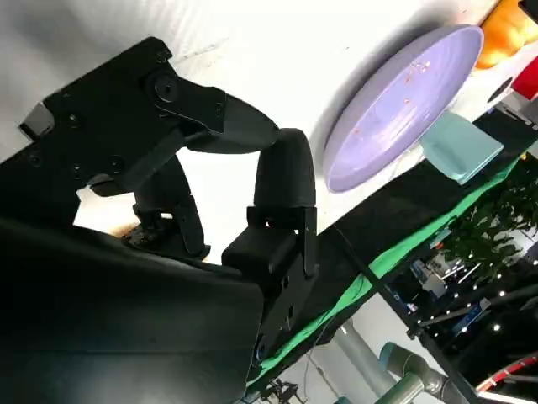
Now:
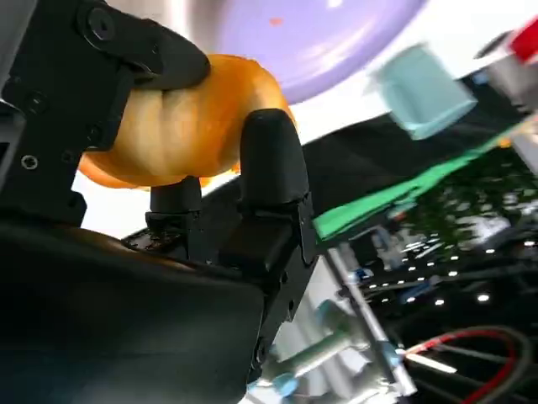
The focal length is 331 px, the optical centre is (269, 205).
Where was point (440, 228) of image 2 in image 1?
[477, 248]
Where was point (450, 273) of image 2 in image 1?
[500, 294]
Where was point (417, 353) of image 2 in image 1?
[488, 389]
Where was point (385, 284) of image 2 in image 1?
[432, 317]
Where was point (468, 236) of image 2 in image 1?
[509, 251]
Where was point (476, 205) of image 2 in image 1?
[508, 219]
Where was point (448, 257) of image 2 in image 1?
[494, 276]
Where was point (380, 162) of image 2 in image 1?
[416, 201]
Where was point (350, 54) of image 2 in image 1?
[401, 135]
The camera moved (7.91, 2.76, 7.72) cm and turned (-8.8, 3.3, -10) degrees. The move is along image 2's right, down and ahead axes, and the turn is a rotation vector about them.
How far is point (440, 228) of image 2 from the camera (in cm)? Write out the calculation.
Match in image 1: (477, 248)
Lens distortion: small
Without the rotation = (477, 248) rotated by (8.8, -3.3, 10) degrees = (443, 229)
Parallax in x = 443 − 440 = 3 px, too small to triangulate
Estimated depth ≈ 393.2 cm
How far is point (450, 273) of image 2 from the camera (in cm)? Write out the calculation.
Match in image 1: (500, 294)
Lens distortion: small
Without the rotation = (500, 294) rotated by (8.8, -3.3, 10) degrees = (452, 273)
Parallax in x = 452 − 450 = 2 px, too small to triangulate
Estimated depth ≈ 429.1 cm
